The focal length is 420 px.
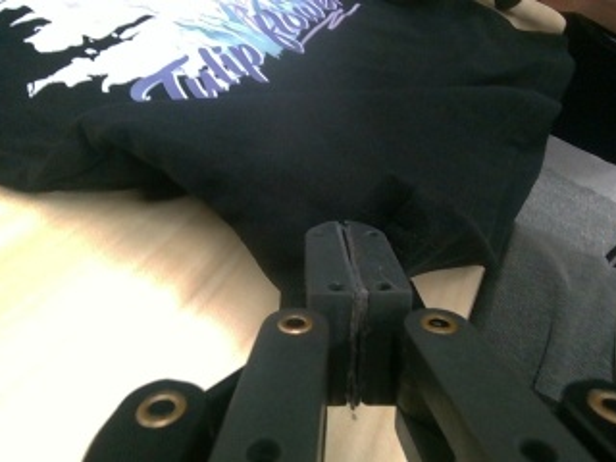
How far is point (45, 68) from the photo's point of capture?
7.30 inches

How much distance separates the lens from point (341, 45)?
0.863 feet

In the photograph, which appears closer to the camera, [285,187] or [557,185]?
[285,187]

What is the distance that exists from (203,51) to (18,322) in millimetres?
162

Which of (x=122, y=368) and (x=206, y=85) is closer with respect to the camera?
(x=122, y=368)

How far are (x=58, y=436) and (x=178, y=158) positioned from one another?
0.285 ft

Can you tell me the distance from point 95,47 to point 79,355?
156 millimetres

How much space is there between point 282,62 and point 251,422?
21.7 cm

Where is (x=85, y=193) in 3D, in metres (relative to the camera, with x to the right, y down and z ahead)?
(-0.083, -0.014, 0.154)

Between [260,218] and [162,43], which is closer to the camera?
[260,218]

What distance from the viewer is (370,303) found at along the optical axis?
8.1 cm

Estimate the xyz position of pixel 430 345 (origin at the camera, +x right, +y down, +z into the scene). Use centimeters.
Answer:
(2.0, 1.8, 6.8)

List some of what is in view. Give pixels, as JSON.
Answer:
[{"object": "T-shirt", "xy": [326, 116]}]

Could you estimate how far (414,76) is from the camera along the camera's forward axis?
25.6 cm

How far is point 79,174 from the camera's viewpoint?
147 mm

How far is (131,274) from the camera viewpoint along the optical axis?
14.0cm

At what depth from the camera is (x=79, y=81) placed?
0.606 feet

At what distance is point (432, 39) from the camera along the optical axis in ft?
0.953
